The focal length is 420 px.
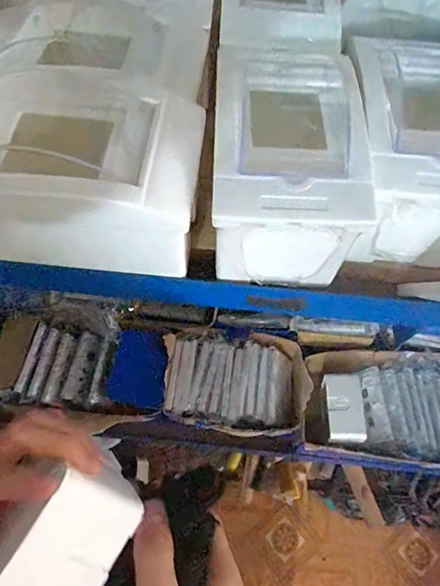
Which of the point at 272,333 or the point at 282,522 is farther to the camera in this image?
the point at 282,522

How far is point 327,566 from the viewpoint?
4.135 ft

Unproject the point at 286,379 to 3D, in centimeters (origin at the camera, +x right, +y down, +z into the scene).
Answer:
(11.2, 14.5, 70.9)

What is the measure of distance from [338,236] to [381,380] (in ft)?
1.939

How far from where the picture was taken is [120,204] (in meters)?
0.173

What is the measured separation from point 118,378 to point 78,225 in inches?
20.58

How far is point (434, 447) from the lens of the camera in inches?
25.40

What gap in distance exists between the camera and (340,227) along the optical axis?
0.618 feet

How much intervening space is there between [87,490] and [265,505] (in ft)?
4.031

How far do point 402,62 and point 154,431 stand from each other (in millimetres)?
573

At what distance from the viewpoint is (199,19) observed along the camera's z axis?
252 mm

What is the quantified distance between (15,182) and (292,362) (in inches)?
23.64

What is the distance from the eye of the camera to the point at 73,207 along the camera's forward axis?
179mm

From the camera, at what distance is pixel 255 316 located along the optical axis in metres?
0.750

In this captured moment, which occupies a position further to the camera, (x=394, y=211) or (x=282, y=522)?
(x=282, y=522)

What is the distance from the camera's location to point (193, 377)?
2.250ft

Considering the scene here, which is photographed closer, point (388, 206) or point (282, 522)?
point (388, 206)

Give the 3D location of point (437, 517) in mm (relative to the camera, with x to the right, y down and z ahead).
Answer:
(605, 625, 1178)

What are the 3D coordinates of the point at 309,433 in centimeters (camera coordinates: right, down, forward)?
(14.8, 23.2, 69.9)

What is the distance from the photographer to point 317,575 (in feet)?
4.111

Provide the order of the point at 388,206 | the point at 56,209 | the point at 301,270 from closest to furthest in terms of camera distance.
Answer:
the point at 56,209 → the point at 388,206 → the point at 301,270

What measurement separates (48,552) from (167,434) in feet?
1.442

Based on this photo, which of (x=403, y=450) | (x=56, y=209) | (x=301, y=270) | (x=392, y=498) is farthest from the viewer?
(x=392, y=498)
